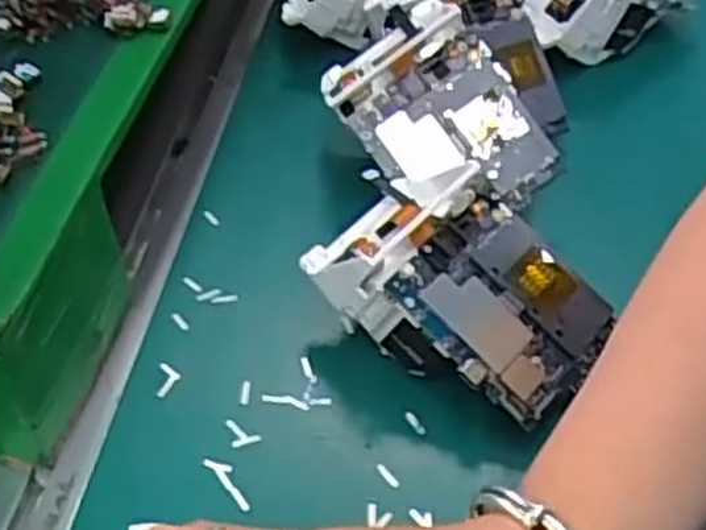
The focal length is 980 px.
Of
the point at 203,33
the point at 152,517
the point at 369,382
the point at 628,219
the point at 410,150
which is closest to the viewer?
the point at 152,517

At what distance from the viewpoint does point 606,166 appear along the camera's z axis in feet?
1.70

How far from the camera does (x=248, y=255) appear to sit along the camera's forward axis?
0.46 meters

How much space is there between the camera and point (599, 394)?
0.29 metres

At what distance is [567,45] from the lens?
524 mm

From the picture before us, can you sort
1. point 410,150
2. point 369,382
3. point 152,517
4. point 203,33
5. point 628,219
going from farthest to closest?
point 203,33, point 628,219, point 410,150, point 369,382, point 152,517

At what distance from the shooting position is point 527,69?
50.1 cm

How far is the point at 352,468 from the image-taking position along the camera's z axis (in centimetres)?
37.8

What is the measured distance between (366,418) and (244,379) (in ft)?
0.18

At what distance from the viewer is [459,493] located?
0.36 m

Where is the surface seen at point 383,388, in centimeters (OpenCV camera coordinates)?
(1.3, 5.1, 40.3)

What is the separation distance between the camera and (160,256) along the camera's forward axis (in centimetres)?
46.3

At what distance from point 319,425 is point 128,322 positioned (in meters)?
0.10

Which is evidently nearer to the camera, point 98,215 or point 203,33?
point 98,215

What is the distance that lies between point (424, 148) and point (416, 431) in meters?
0.14

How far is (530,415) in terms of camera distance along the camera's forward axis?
1.224 ft

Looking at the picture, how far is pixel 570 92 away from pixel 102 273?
0.26 m

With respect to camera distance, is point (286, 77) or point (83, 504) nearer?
point (83, 504)

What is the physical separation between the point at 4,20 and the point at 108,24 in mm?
49

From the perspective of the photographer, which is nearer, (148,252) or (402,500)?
(402,500)

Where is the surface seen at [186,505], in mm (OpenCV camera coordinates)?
(-63, 91, 367)

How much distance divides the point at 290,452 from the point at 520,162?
0.17 meters

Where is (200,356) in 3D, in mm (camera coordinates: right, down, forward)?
(-66, 40, 418)
